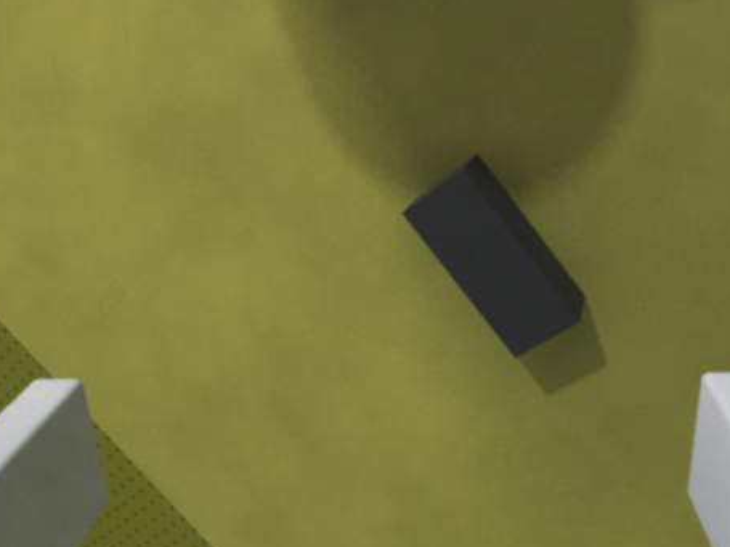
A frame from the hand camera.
Is the target, the block, left or right of where the fingers are? Reply in plain English.
=> My answer: right.
After going 5 in forward, am I still short of the block?
=> no
What about the point at column 294, row 339, within 2 in of the jaw tips?
=> no
